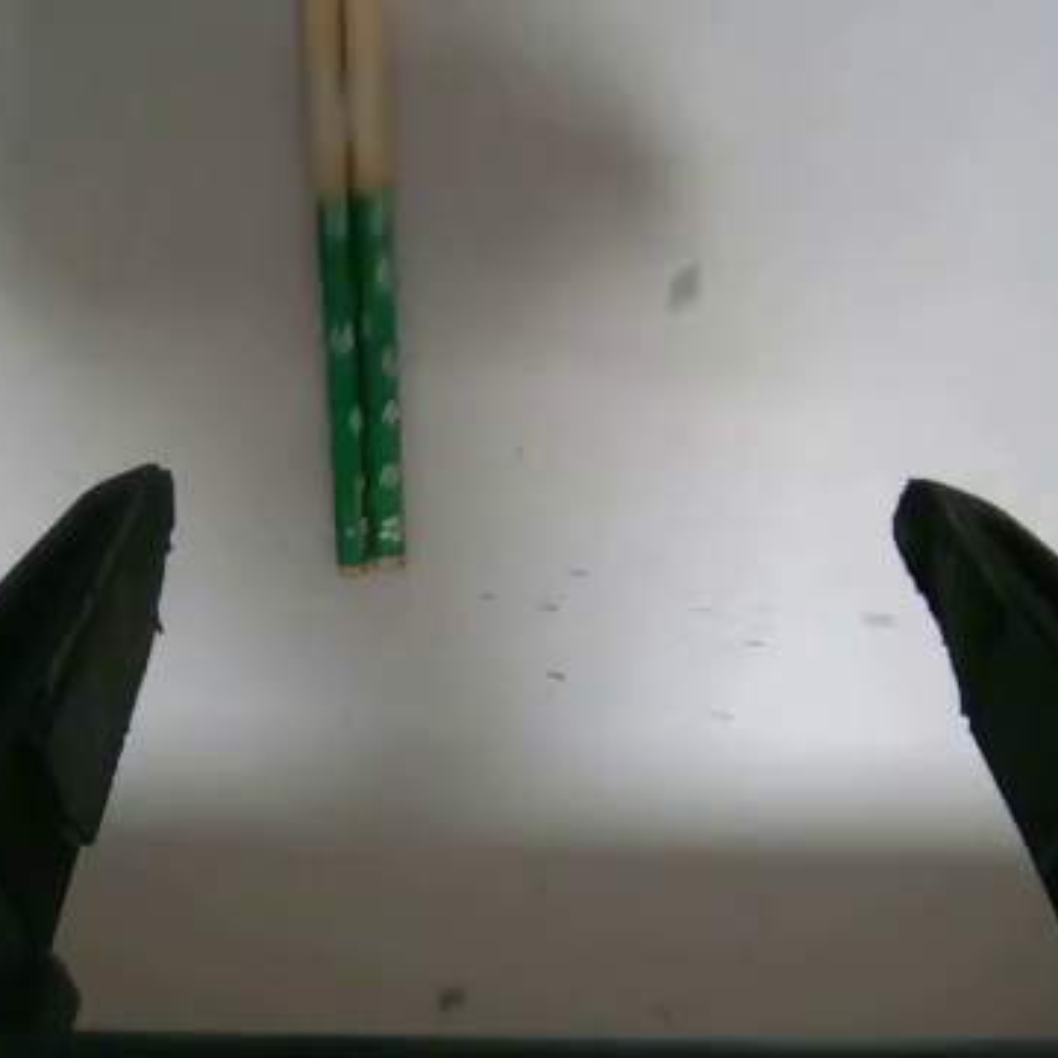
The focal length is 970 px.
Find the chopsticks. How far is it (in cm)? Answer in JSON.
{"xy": [365, 351], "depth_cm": 20.0}
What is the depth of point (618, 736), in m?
0.240
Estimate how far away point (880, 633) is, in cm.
24.4
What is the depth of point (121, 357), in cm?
19.9
